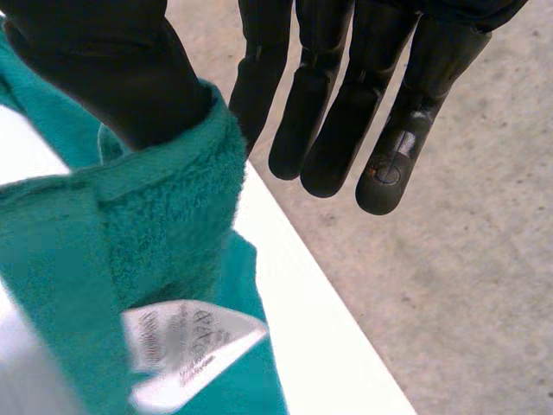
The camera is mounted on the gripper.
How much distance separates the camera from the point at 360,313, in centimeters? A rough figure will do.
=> 66cm
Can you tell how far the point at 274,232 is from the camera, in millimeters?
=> 626mm
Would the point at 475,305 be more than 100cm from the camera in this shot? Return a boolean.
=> false
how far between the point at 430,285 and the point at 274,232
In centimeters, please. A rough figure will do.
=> 30cm
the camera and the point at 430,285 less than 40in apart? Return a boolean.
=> true
